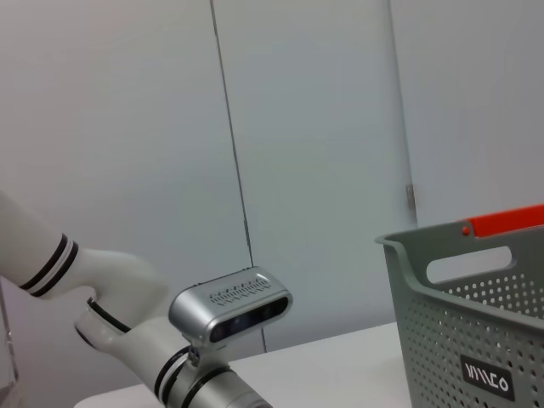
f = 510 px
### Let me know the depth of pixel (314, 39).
88.5 centimetres

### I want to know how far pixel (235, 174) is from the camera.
88.7 centimetres

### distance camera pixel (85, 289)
85.9 centimetres

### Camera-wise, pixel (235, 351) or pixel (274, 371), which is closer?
pixel (274, 371)

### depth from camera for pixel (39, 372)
86.1 centimetres

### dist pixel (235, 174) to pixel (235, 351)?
31.1 centimetres

